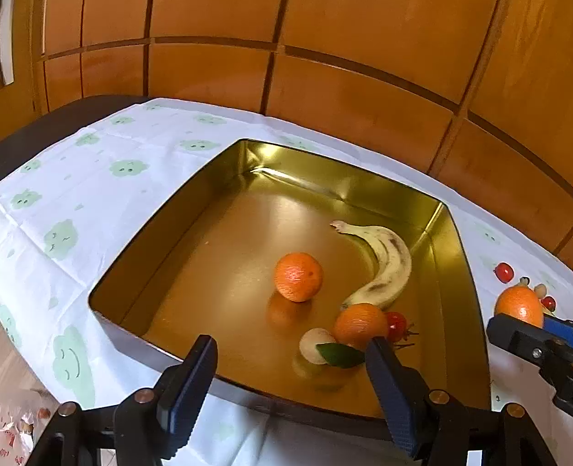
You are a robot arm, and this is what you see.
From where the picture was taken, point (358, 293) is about 22.1 cm away.
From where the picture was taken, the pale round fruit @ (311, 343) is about 18.0 cm away.
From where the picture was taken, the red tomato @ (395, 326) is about 20.1 cm away.
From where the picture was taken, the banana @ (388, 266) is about 24.5 cm away.
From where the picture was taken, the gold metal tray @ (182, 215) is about 25.3 cm away.
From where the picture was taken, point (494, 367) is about 21.1 cm away.
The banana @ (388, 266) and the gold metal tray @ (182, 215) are 19.7 cm apart.
